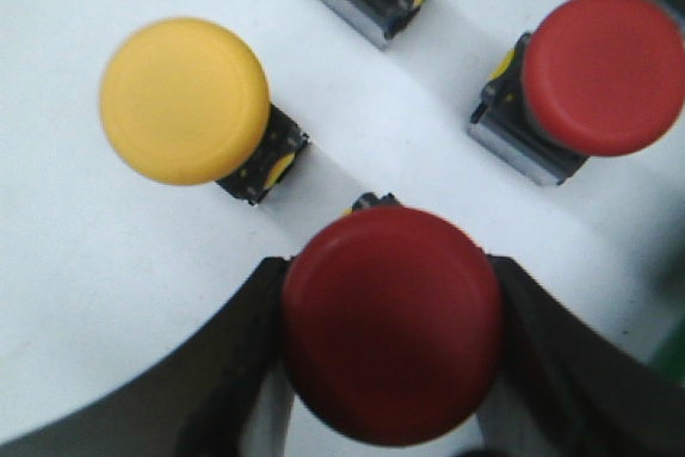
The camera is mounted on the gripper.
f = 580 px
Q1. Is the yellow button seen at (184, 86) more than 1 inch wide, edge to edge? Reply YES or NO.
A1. YES

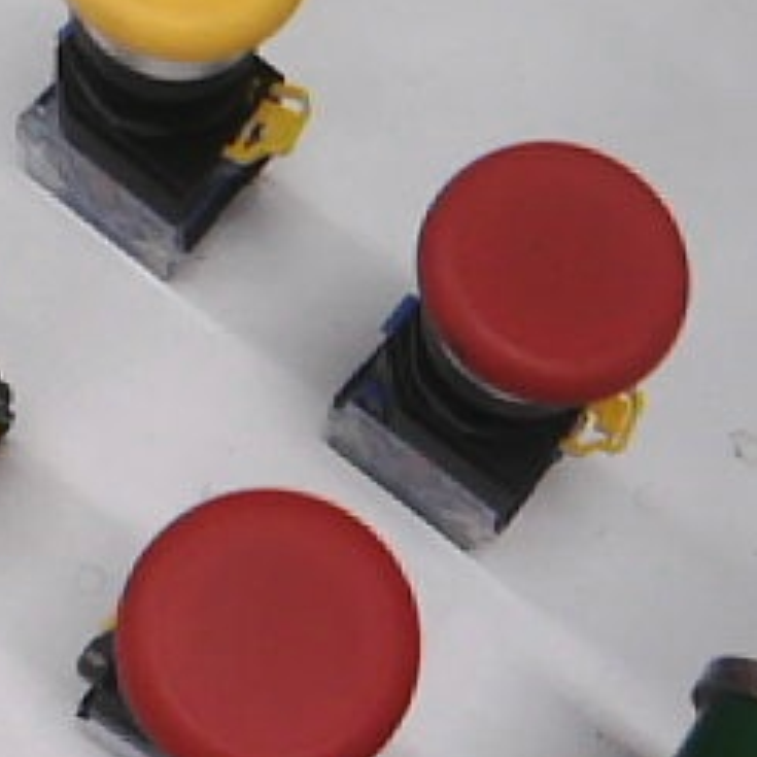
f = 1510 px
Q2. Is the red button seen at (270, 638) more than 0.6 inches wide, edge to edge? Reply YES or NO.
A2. YES

